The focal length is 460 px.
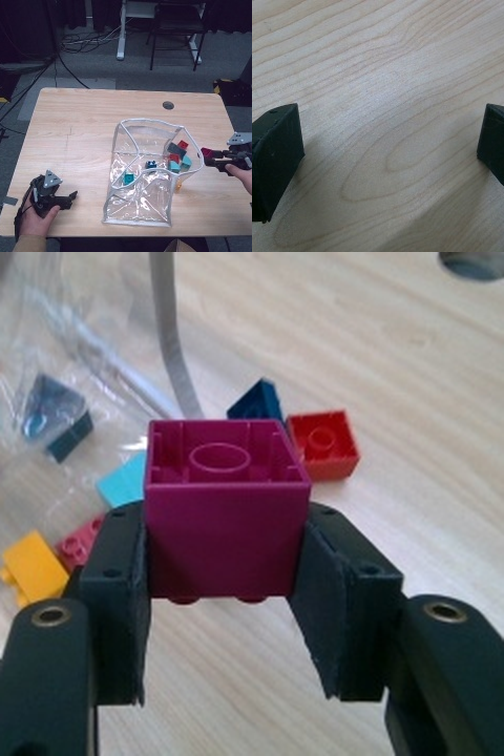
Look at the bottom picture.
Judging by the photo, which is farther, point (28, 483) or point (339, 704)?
point (28, 483)

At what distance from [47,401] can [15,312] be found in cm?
12.3

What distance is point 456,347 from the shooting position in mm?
311

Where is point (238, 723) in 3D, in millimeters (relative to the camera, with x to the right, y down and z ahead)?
(-6, 95, 198)

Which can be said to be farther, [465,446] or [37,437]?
[465,446]

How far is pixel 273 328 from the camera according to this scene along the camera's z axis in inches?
12.16

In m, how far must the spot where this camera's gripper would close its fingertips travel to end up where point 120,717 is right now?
0.128

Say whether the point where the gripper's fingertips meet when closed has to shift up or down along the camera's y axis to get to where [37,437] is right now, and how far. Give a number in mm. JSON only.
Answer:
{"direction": "up", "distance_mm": 44}

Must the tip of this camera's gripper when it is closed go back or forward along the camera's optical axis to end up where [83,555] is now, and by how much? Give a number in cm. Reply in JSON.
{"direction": "forward", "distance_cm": 9.8}

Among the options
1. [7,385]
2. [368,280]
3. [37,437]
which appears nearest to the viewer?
[37,437]

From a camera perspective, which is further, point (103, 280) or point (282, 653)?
point (103, 280)

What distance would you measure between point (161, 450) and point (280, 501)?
0.035m

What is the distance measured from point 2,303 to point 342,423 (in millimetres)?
253

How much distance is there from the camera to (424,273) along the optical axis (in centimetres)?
34.3

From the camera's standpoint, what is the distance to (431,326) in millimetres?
319

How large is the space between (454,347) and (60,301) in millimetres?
267

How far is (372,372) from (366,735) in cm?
20.4

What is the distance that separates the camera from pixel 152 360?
28.9cm

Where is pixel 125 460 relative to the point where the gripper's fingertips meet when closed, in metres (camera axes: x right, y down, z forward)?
(-0.063, -0.031, 0.140)

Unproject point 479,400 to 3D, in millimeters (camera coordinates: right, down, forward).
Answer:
(132, -61, 292)

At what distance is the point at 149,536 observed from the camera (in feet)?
0.297

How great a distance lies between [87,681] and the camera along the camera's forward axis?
0.053m

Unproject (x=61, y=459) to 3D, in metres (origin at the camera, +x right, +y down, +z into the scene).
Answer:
(-0.109, -0.026, 0.248)

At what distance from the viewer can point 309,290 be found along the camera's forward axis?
0.328 m

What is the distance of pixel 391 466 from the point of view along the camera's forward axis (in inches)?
10.44

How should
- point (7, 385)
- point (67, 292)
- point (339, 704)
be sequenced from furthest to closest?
point (67, 292)
point (7, 385)
point (339, 704)

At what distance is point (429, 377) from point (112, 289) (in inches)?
8.75
